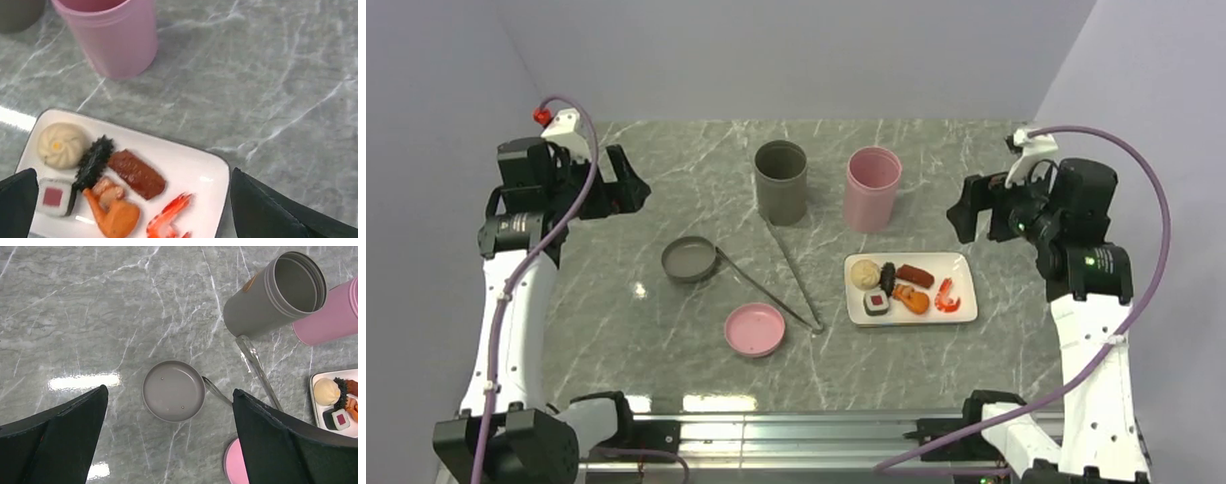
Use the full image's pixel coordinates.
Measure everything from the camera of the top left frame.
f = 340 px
Compared with the jaws, the white plate near (208, 180) is off to the right.
Lining my fingers up with the pale bun near (63, 145) takes a sideways move of 92 millimeters left.
In the pointing direction, the distance still to close between the jaws and the pale bun near (63, 145) is 166 millimeters.
